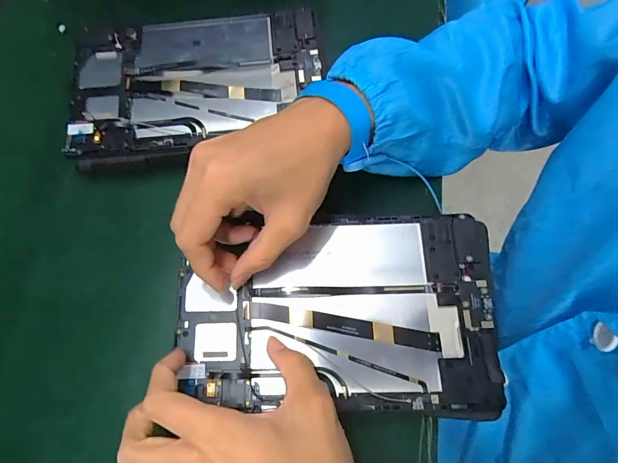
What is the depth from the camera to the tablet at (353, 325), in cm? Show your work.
Edges: (177, 319), (496, 319)
Physical span parallel to the image plane ≈ 24.8 cm
Span in pixels = 496 - 177 = 319 px
Focal length ≈ 370 px
Distance from the camera = focal length * physical span / span in pixels = 370 * 24.8 / 319 = 28.8 cm
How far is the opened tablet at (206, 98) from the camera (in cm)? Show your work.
Edges: (71, 104), (322, 68)
Physical span parallel to the image plane ≈ 24.2 cm
Span in pixels = sqrt((322 - 71)^2 + (104 - 68)^2) = 254 px
Distance from the camera = focal length * physical span / span in pixels = 370 * 24.2 / 254 = 35.3 cm
